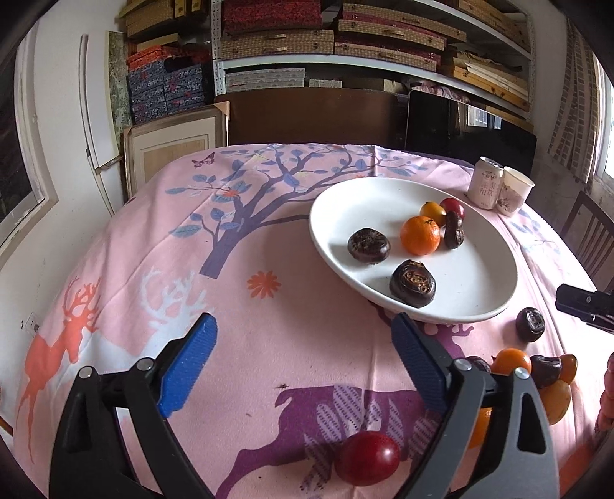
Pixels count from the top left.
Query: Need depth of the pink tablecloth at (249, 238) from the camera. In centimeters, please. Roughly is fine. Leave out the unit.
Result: 27
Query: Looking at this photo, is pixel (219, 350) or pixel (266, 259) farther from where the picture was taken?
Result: pixel (266, 259)
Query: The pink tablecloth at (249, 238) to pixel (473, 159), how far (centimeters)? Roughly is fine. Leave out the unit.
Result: 130
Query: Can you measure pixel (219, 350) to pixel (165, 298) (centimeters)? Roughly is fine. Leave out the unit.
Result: 8
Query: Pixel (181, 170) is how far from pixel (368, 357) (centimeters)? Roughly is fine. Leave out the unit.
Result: 51
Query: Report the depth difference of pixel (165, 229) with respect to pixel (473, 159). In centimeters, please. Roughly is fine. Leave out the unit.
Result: -68
